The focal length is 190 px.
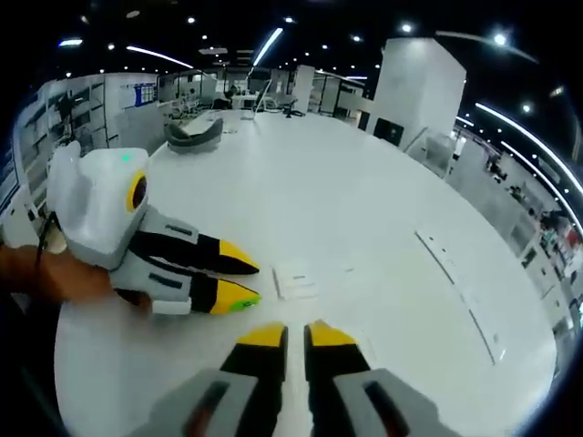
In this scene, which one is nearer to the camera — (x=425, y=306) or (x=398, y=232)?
(x=425, y=306)

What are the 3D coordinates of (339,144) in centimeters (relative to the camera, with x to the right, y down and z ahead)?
(17.3, -32.6, 66.2)

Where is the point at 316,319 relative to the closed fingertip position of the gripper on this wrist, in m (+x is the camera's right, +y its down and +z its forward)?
(0.009, 0.024, 0.032)

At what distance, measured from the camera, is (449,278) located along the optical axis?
0.718 feet

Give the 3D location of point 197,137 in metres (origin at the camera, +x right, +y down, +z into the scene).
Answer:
(-0.236, -0.229, 0.389)

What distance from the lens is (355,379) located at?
5.1cm

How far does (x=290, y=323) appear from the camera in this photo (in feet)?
0.504

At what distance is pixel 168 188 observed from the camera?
283 mm

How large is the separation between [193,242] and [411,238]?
0.310 meters

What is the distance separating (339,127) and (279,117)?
0.387 metres

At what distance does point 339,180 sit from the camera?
0.392 m

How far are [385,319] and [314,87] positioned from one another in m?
6.223

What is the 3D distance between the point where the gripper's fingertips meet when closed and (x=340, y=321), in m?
0.054

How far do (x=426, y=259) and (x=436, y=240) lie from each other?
0.257ft

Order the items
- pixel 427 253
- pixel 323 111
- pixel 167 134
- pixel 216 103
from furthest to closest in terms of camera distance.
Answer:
pixel 323 111 > pixel 216 103 > pixel 167 134 > pixel 427 253

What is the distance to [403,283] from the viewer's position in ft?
0.667

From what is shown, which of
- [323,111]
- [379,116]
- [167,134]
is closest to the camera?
[167,134]

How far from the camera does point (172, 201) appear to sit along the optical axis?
0.256 metres

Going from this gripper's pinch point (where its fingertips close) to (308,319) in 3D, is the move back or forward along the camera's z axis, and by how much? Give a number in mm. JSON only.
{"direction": "forward", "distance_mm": 32}

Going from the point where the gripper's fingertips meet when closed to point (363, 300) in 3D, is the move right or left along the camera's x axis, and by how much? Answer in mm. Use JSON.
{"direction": "right", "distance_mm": 61}

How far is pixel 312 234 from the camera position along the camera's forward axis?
9.75 inches

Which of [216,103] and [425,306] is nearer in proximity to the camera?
[425,306]

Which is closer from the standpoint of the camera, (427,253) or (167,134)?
(427,253)

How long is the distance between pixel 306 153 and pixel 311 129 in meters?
0.404

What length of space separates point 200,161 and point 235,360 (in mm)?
417

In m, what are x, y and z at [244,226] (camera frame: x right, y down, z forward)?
(-0.062, -0.005, 0.240)

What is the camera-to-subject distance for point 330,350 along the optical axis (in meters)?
0.076
